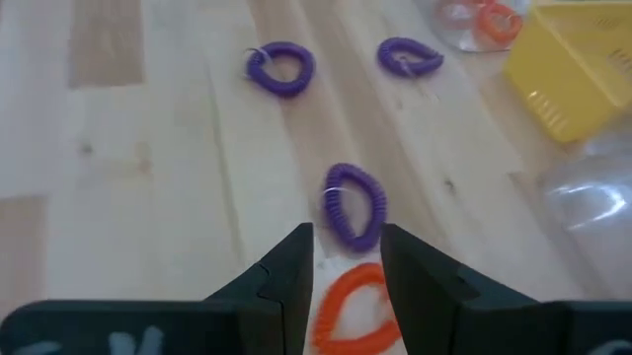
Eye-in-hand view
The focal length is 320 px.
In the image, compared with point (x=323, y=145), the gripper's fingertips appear lower.
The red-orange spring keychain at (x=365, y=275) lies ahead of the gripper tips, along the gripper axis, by 49mm.
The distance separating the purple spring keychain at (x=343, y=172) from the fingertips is 95mm.
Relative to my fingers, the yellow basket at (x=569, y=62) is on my right.
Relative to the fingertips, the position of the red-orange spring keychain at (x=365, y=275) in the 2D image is lower.
